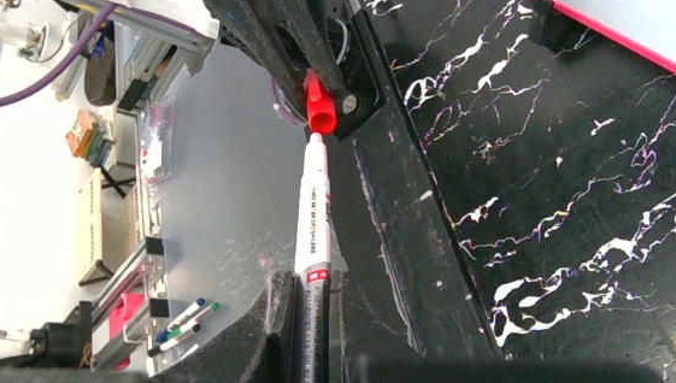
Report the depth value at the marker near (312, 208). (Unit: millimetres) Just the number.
165

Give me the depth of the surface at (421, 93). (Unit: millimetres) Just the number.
474

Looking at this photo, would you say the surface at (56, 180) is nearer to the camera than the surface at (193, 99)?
No

